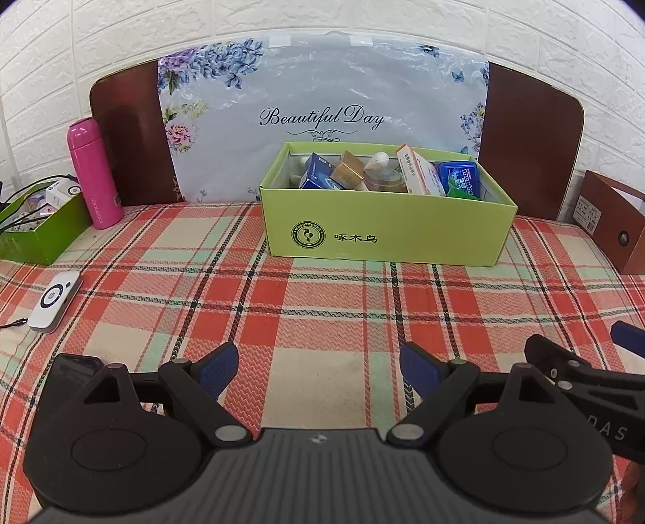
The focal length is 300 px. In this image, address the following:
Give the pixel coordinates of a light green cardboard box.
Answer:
(387, 234)

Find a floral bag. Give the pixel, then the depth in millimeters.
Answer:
[323, 105], 364 millimeters

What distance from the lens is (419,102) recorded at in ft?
1.143

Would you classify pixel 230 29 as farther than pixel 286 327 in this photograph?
Yes

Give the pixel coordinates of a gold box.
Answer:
(349, 169)

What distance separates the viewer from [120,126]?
1.253 ft

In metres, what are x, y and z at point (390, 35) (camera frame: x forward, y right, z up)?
(0.307, 0.099, 0.325)

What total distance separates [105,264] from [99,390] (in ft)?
1.151

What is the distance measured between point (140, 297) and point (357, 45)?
0.410 meters

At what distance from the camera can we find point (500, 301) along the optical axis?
0.289 metres

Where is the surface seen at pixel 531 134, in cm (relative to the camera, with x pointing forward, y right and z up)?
(34.6, 33.8, 21.8)

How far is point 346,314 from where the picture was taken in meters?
0.281

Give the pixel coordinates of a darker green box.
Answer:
(40, 226)

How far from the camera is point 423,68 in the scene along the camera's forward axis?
1.034 feet

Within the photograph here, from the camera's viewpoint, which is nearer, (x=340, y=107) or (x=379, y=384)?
(x=379, y=384)

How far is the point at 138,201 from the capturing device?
0.477m

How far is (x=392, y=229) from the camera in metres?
0.304

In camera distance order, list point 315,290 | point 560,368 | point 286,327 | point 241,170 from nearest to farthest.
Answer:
point 560,368 < point 286,327 < point 315,290 < point 241,170

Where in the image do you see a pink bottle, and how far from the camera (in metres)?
(95, 173), 0.373 metres

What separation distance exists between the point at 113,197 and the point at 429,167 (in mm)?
505

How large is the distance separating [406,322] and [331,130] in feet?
0.918

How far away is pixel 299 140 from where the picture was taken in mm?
399

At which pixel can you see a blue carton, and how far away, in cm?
[319, 173], 31.1 cm
